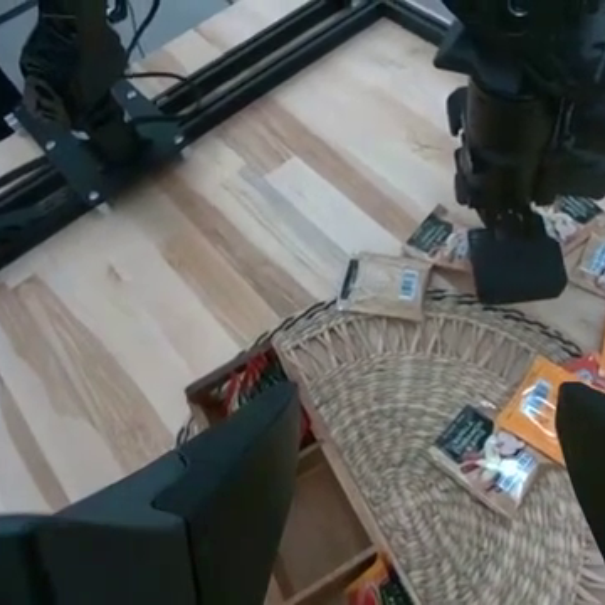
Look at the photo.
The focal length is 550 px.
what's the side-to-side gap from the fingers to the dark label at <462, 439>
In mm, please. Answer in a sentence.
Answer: The lateral move that lines the hand up with the dark label at <462, 439> is 54 millimeters to the right.
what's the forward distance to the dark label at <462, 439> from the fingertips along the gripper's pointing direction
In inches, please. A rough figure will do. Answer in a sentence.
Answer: The forward offset of the dark label at <462, 439> from the gripper's fingertips along the gripper's pointing direction is 10 inches.
